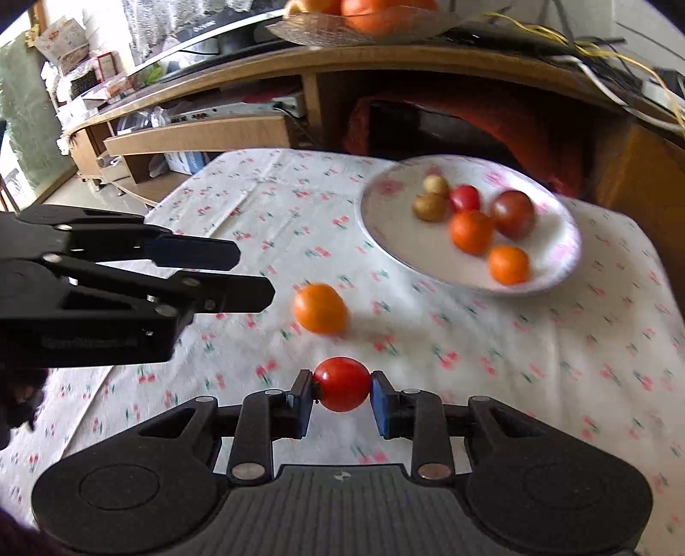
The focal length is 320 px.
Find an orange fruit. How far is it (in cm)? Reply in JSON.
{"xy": [320, 309], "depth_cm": 19.2}
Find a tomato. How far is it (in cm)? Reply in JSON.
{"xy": [343, 381], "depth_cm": 12.8}
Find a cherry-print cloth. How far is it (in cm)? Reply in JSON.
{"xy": [588, 356], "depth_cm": 16.9}
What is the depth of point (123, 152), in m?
0.616
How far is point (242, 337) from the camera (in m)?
0.211
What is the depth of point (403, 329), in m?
0.205
